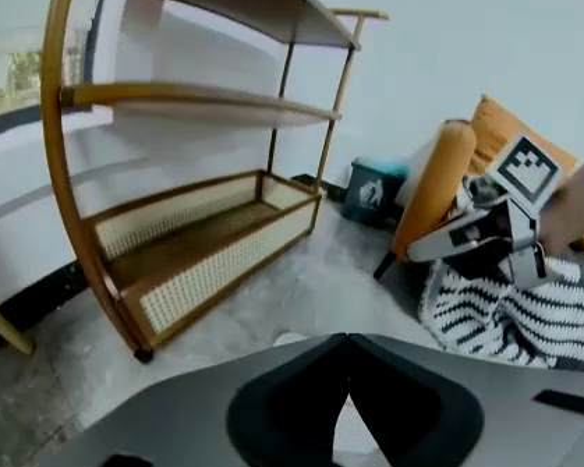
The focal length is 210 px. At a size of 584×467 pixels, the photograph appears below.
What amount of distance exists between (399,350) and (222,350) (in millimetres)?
466

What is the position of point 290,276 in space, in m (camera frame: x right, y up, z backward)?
(-0.007, -0.135, -0.663)

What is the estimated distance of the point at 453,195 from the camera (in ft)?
1.399

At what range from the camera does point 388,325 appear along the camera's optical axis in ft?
1.729

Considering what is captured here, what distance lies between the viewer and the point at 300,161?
1188 millimetres

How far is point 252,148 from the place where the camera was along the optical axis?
33.26 inches

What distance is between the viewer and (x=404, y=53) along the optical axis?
752 mm

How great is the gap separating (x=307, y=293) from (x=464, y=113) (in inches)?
44.31

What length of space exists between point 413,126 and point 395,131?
100 millimetres

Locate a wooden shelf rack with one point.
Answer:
(186, 197)

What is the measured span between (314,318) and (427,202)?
431 millimetres

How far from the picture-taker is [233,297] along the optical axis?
1.863 feet

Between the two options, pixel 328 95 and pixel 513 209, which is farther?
pixel 328 95

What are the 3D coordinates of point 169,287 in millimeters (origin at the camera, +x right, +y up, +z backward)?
(-225, -96, -372)

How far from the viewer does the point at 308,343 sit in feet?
0.317

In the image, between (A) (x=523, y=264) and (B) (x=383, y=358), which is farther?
(A) (x=523, y=264)

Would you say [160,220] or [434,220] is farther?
[160,220]

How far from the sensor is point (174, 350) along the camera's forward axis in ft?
1.381
